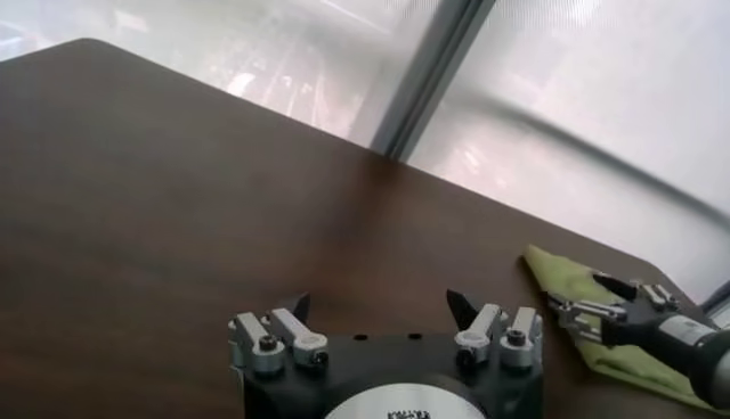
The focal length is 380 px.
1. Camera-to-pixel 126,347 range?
It's roughly 235 millimeters from the lens.
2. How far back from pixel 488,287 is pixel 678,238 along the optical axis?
Estimated 565 millimeters.
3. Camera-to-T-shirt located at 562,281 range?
Roughly 529 millimeters.
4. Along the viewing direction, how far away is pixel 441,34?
Pixel 441,34 sits about 733 millimeters away.
